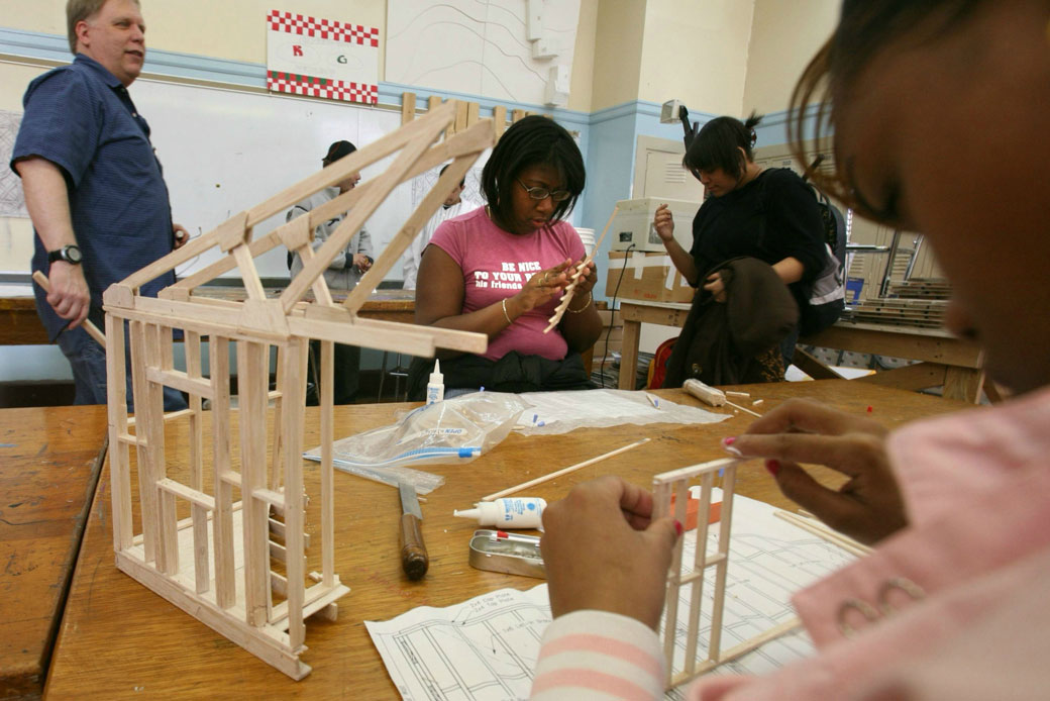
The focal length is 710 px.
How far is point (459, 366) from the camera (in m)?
1.608
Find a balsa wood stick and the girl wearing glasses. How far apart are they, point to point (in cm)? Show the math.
Balsa wood stick: pixel (562, 470), depth ≈ 109.5 cm
Girl wearing glasses: pixel (514, 271), depth ≈ 169.2 cm
Offset in the image plane ≈ 38.1 cm
Depth offset = 169.2 - 109.5 = 59.7 cm
Distance = √(offset in the image plane² + depth offset²) = √(38.1² + 59.7²) = 70.8 cm
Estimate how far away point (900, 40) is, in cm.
49.7
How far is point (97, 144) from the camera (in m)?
1.474
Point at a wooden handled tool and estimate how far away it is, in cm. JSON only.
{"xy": [412, 534], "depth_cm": 85.7}
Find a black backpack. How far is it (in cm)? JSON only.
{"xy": [831, 273], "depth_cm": 197.9}
